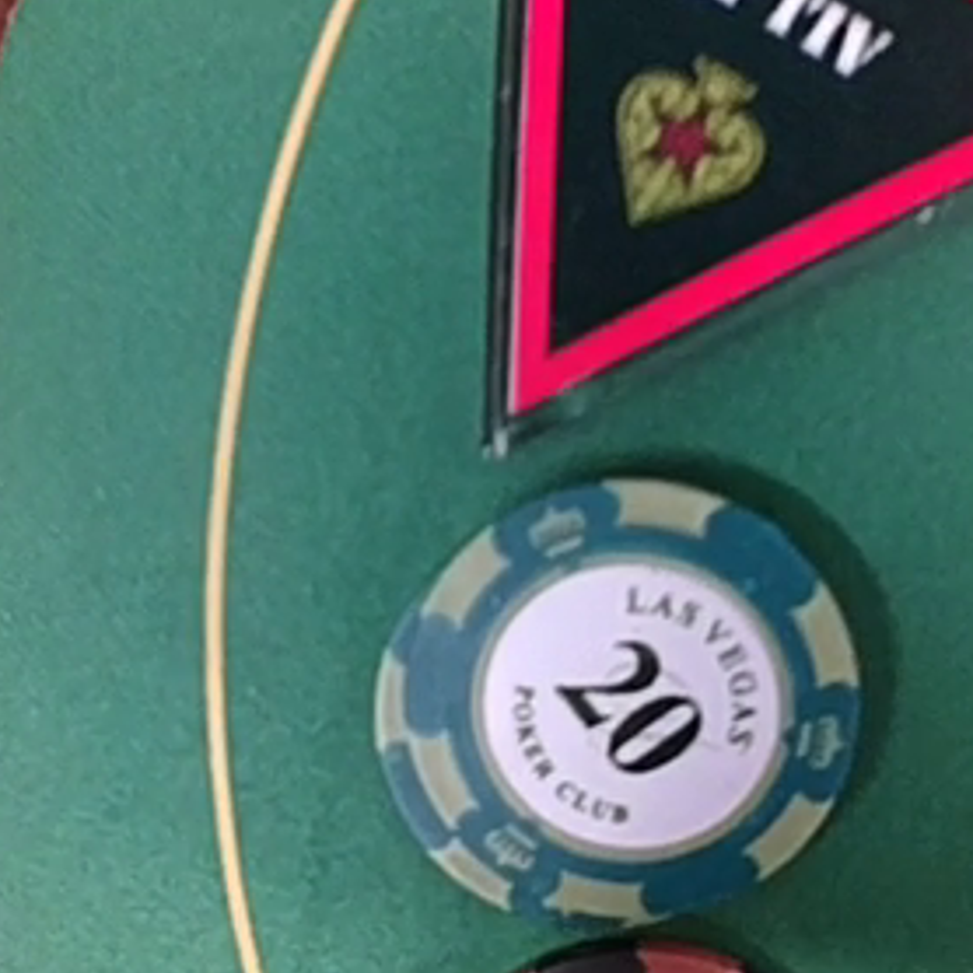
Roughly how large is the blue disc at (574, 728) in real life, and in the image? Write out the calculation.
Actual size ≈ 4.4 cm
Edge pixels: (402, 814), (831, 600)
Apparent size = sqrt((831 - 402)^2 + (814 - 600)^2) = 479 px
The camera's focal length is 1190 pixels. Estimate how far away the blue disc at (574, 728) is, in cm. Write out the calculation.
Depth = focal length * actual size / apparent size = 1190 * 4.4 / 479 = 10.9 cm
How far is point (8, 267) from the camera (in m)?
0.107
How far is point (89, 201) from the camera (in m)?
0.106
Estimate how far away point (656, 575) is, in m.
0.100
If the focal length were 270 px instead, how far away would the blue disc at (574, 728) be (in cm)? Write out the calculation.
Depth = focal length * actual size / apparent size = 270 * 4.4 / 479 = 2.5 cm
